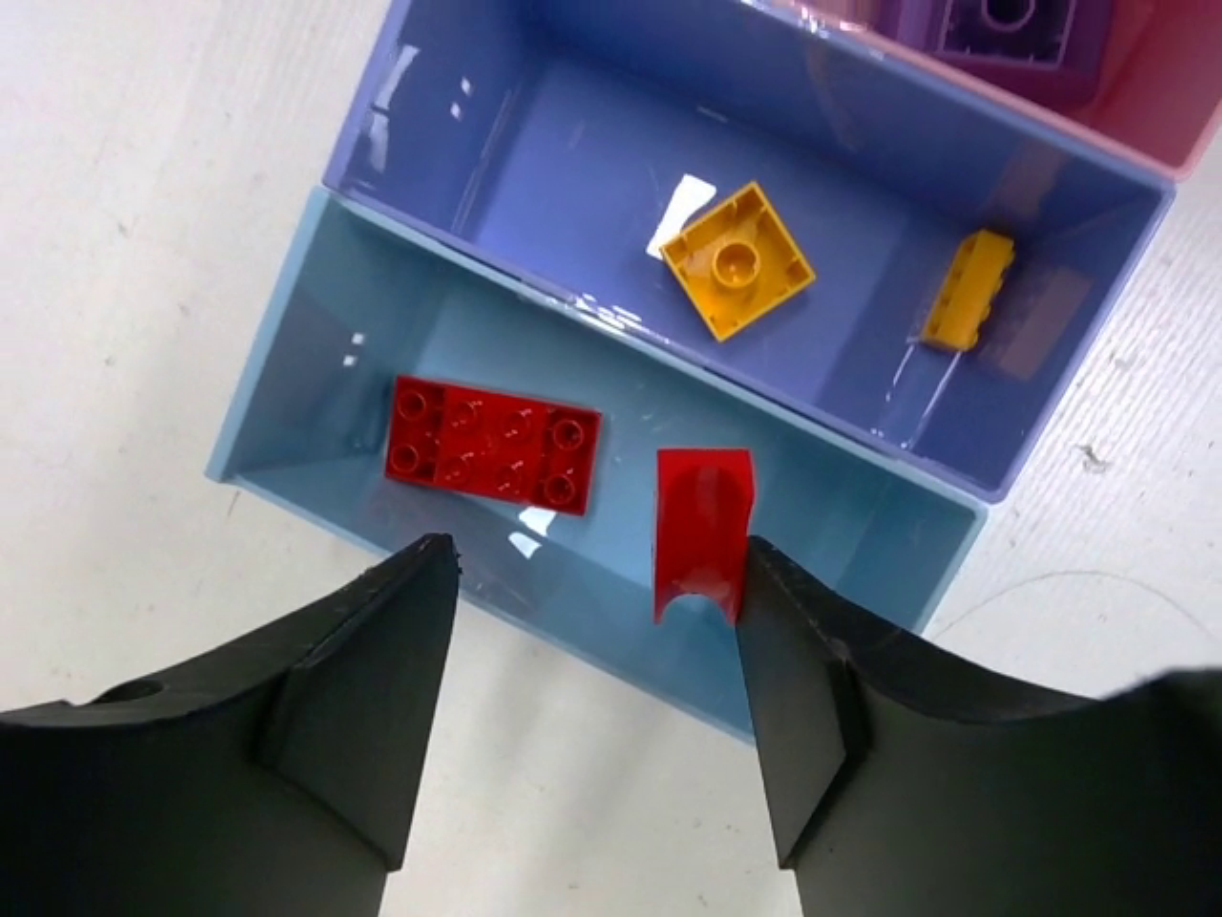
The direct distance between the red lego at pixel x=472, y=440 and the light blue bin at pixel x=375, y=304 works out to 4.7 centimeters.
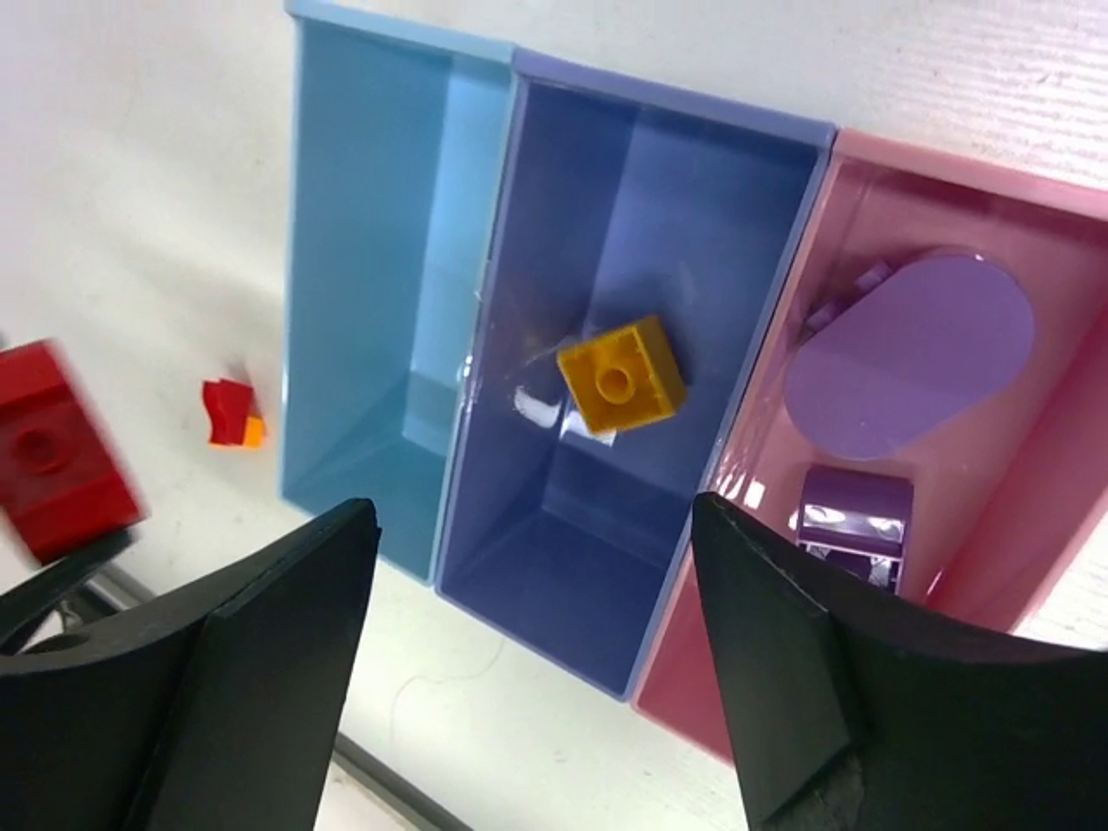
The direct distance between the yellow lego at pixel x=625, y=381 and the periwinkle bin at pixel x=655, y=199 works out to 6.0 centimeters.
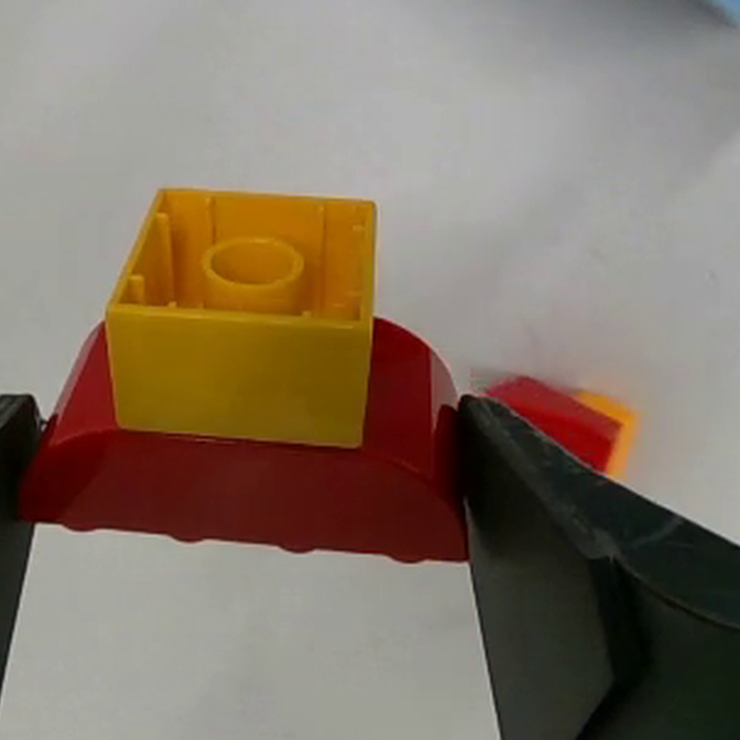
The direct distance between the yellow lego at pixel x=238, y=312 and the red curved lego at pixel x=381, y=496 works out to 3.1 centimeters.
